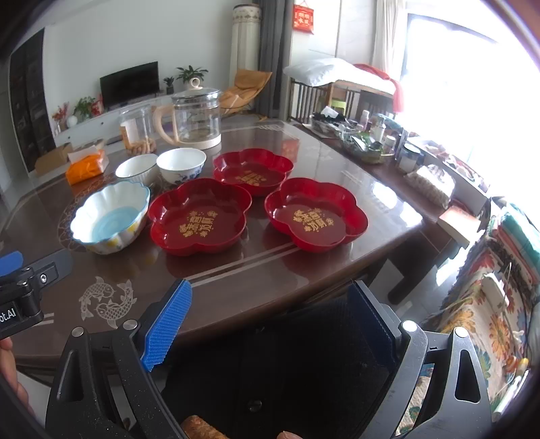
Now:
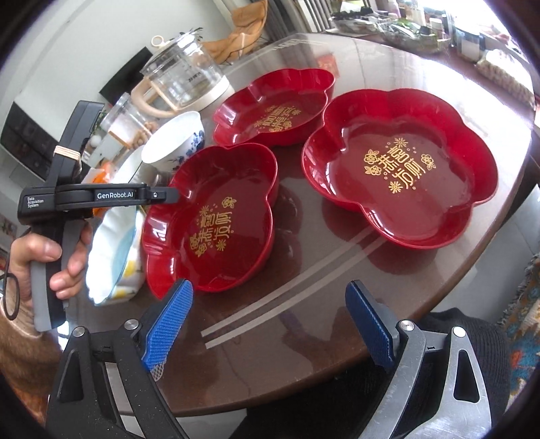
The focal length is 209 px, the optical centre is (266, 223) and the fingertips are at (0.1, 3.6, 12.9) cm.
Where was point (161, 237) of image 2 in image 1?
[160, 218]
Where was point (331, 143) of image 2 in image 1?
[279, 201]
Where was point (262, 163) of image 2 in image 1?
[241, 199]
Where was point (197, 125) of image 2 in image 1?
[201, 161]
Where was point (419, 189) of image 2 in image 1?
[319, 232]
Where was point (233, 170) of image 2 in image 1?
[220, 197]
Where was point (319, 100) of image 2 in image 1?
[280, 176]
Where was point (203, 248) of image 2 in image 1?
[189, 233]
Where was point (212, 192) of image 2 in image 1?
[201, 205]
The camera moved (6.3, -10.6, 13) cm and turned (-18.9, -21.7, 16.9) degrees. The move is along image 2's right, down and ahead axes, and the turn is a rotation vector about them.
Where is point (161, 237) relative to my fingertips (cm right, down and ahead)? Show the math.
Same point in image 1: (160, 218)
Lens distortion: small
Corrected for the turn = (160, 218) rotated by (18.9, 21.7, -16.9) degrees = (237, 169)
Parallax in x = 237 - 161 = 76 px
Pixels from centre = 237 - 266 = -29 px
Depth = (focal length · move right - pixels from centre · move ahead) / parallax = (209 · 6.3 - (-29) · 13) / 76 = (1316.7 - (-377)) / 76 = 1693.7 / 76 = 22.3 cm
Right of the camera ≈ -12.3 cm
Down from the camera ≈ 1.7 cm
Offset = (right, down, depth) - fingertips = (-12.3, 1.7, 22.3) - (0.1, 3.6, 12.9) = (-12.4, -1.9, 9.4) cm
Would closing now pinch that exact spot? no
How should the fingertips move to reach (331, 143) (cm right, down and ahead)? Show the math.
Same point in image 1: (279, 201)
Lens distortion: too large to triangulate
Estimated depth ≈ 18.4 cm
Right of the camera ≈ 6.3 cm
Down from the camera ≈ -7.7 cm
Offset = (right, down, depth) - fingertips = (6.3, -7.7, 18.4) - (0.1, 3.6, 12.9) = (6.2, -11.3, 5.5) cm
Would closing now pinch that exact spot? no
